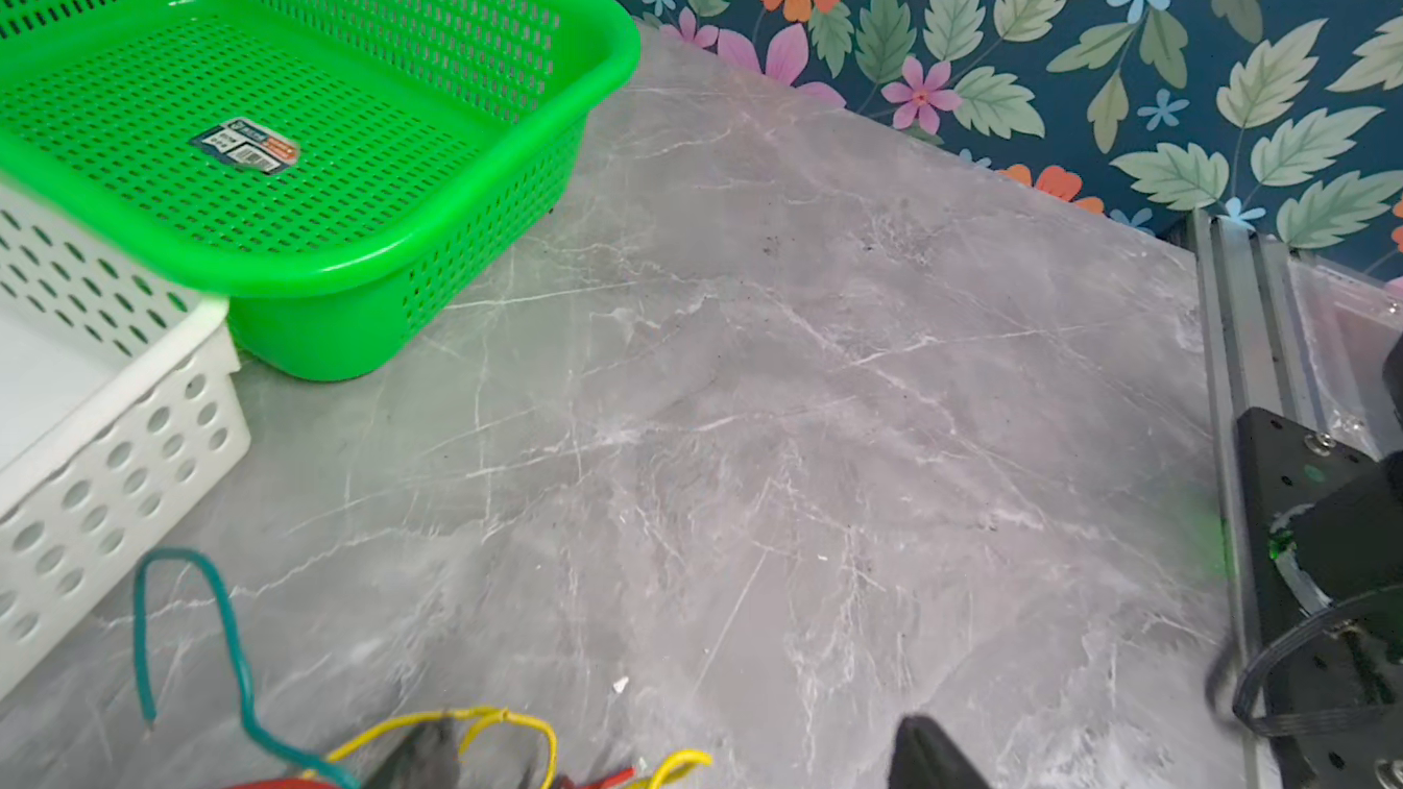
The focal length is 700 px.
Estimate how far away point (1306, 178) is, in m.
0.521
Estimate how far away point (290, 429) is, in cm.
29.9
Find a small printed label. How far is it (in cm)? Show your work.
Pixel: (236, 141)
Opposite edges: (212, 129), (291, 166)
Size in the image = √((291 − 212)² + (166 − 129)²) = 87 px
Physical size ≈ 5.3 cm
Distance = focal length × physical size / size in the image = 700 × 5.3 / 87 = 42.6 cm
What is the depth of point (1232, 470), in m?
0.386
